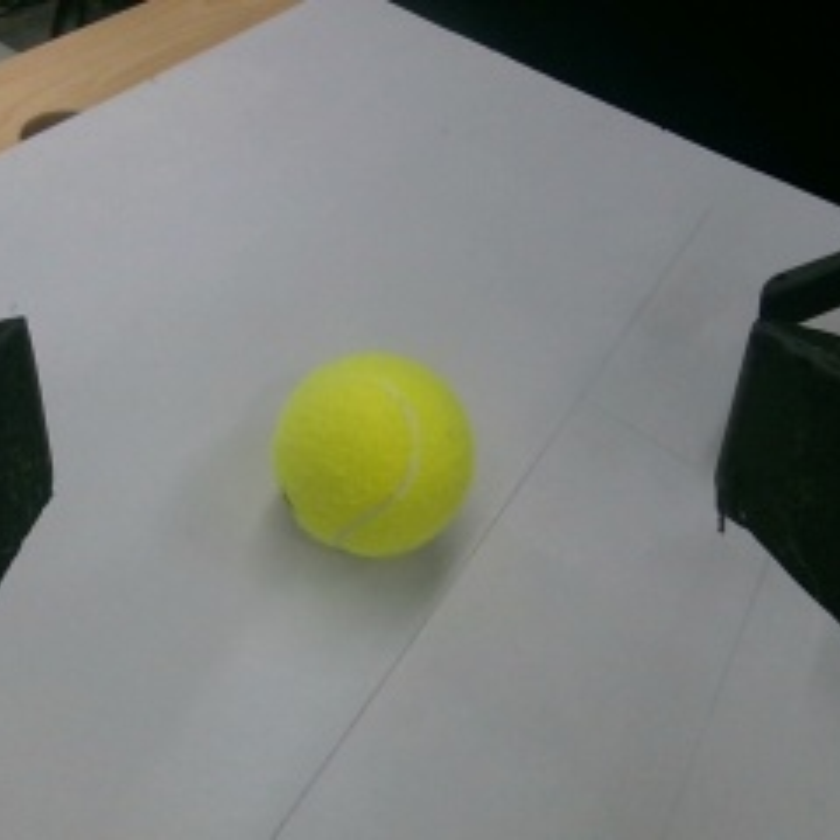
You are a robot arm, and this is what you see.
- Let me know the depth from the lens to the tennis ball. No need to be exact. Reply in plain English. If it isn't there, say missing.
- Measured from the camera, the tennis ball is 22 cm away.
